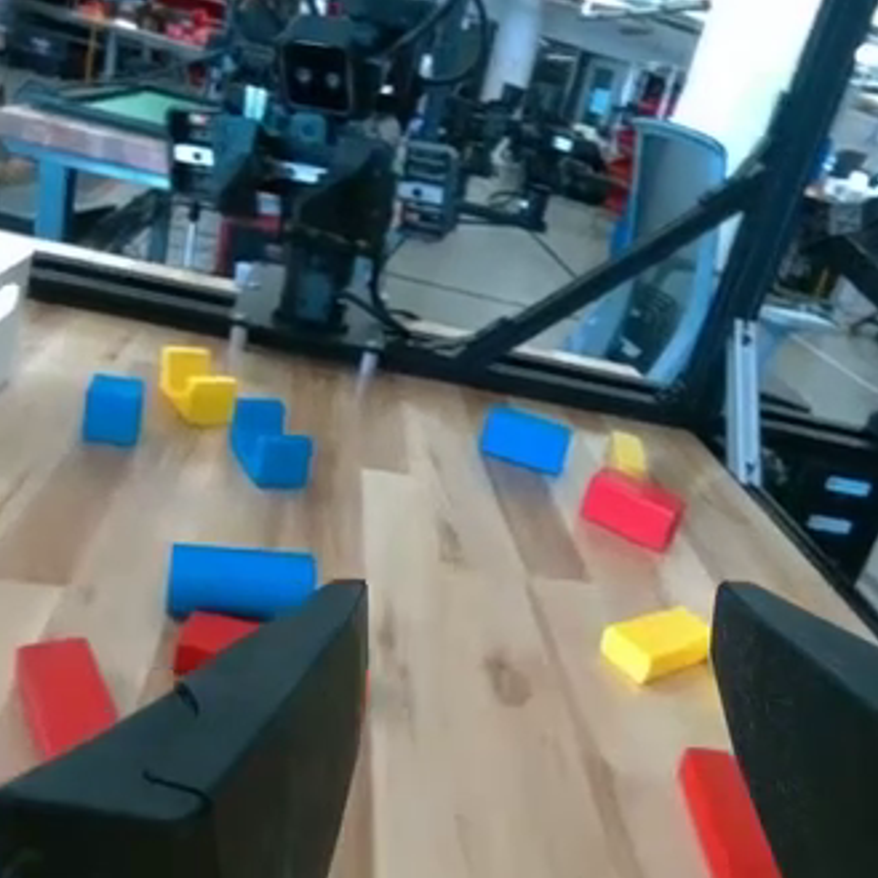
Query: If the yellow block near <660, 641> got shoved toward the blue block near <244, 583>, would it move to the right from the camera's view? Answer in JSON.
Result: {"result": "no"}
Query: If you walked around to the far side and faced the camera, would the blue block near <244, 583> be on your left or right relative to the yellow block near <660, 641>? Answer in JSON.
Result: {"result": "right"}
Query: As the camera sees it, are both 'the gripper isn't left of the red block near <65, 695>' and 'the red block near <65, 695> isn't right of the gripper' true? Answer in JSON.
Result: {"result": "yes"}
